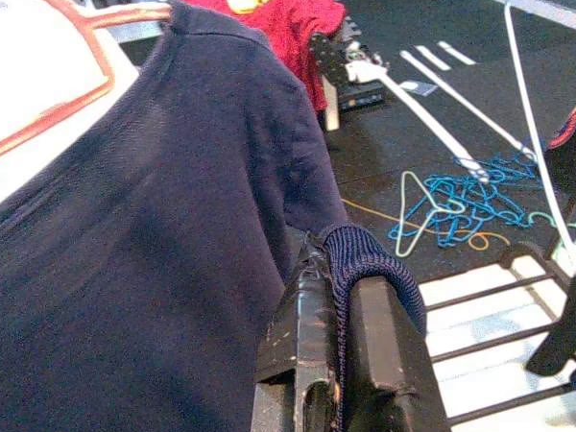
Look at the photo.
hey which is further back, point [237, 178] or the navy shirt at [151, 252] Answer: point [237, 178]
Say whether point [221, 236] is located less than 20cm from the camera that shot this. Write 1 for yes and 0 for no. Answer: 0
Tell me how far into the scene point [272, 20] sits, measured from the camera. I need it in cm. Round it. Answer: 114cm
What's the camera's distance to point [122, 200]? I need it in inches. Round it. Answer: 9in
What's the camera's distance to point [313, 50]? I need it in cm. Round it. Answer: 105cm
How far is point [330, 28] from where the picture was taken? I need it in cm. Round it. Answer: 111cm
